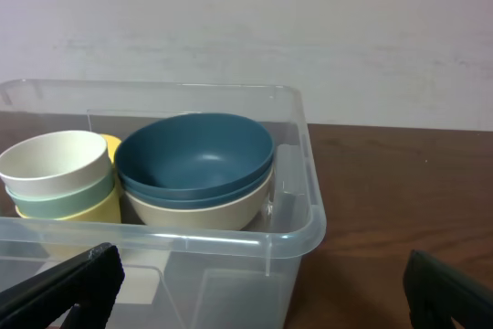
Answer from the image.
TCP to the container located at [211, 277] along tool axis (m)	0.064
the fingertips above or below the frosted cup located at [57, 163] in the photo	below
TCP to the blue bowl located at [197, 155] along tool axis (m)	0.278
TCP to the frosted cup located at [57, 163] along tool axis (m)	0.159
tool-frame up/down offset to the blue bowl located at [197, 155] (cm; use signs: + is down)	7.8
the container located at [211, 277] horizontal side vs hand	left
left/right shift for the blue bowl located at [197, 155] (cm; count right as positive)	-8.0
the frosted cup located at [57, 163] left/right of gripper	left
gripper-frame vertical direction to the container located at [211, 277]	down
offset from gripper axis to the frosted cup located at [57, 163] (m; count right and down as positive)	(-0.176, 0.035)
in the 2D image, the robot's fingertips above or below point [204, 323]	above
